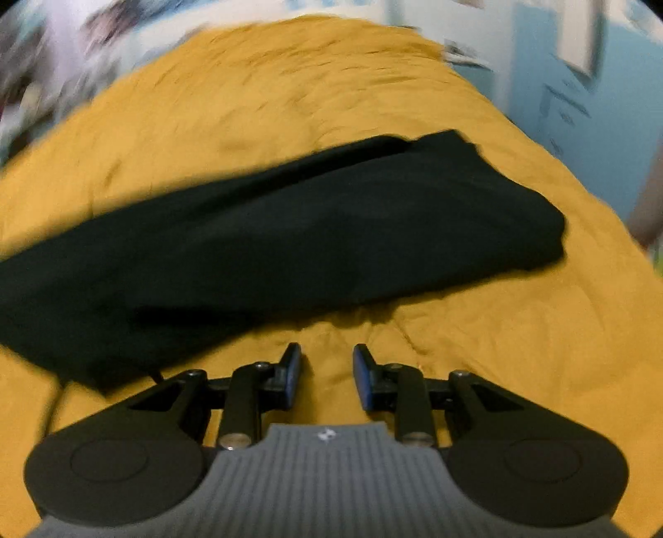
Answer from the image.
Prompt: How far into the scene is the yellow bedspread near [497, 323], counting from the camera? Round it. Answer in a sentence.
Response: Its depth is about 15 cm.

Prompt: Guess how far the spot at pixel [249, 132] is from the lens. Round it. Answer in a sentence.
Response: The camera is 34 cm from the spot at pixel [249, 132].

Prompt: Between the spot at pixel [361, 102] and the spot at pixel [496, 42], which is at greater depth? Answer in a sentence.
Response: That would be the spot at pixel [496, 42].

Prompt: From where this photo was taken, how far away is the spot at pixel [497, 153]? Round it. Answer in a sentence.
Response: The depth is 25 cm.

Prompt: What is the Euclidean distance between the yellow bedspread near [497, 323] and the spot at pixel [249, 132]? Round it. Tell me briefly.
Response: ~33 cm

